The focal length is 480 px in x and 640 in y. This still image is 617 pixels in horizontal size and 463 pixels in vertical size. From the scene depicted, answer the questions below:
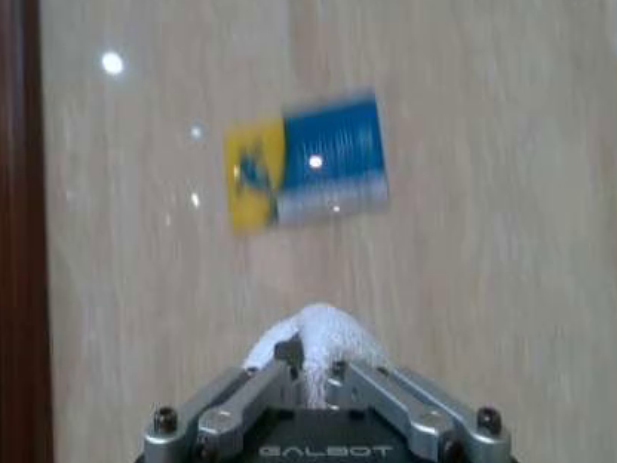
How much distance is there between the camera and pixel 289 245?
352 mm

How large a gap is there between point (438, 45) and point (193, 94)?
0.614 ft

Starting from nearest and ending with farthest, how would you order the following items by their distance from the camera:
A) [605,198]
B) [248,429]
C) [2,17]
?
[248,429] < [605,198] < [2,17]

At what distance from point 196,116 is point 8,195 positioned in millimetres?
159

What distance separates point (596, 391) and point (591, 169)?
0.108 meters

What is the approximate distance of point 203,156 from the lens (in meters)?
0.367

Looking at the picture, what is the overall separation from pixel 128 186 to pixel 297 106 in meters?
0.142

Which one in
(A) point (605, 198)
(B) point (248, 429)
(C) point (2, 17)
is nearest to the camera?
(B) point (248, 429)

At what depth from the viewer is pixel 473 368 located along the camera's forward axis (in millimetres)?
329

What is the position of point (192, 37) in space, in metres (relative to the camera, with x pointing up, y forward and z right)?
(0.116, 0.376, -0.094)

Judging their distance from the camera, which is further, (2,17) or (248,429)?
(2,17)

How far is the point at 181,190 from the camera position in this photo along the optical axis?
14.46 inches

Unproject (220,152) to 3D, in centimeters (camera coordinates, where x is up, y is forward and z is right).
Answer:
(4.6, 36.6, -6.8)

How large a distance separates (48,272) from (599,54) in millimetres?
426

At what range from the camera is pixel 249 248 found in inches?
14.03

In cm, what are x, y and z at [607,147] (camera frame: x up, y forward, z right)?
(4.2, 32.9, 19.9)

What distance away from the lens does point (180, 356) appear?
35.7 cm

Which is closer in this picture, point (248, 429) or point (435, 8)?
point (248, 429)

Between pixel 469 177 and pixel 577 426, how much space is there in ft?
0.446

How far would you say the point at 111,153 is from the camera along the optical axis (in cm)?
37.8

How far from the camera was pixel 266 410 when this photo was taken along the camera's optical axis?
15.6cm

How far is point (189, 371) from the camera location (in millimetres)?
355

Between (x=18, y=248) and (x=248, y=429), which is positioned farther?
(x=18, y=248)
